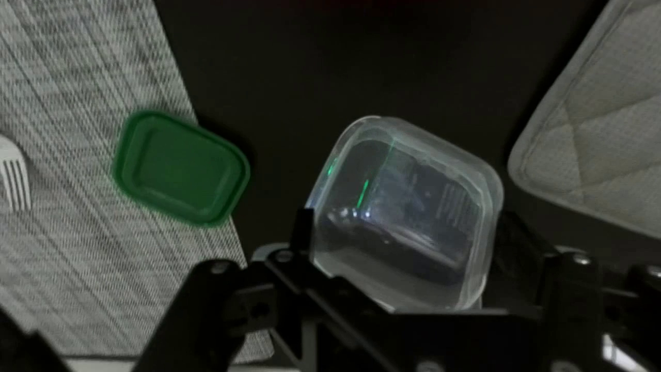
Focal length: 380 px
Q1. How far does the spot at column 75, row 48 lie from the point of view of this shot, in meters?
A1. 0.238

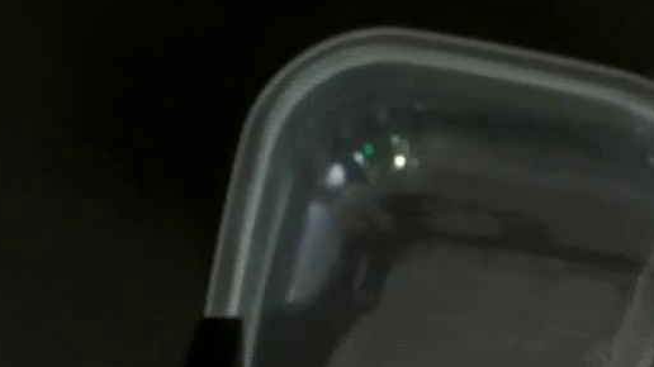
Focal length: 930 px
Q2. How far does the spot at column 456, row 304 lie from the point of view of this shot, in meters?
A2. 0.182

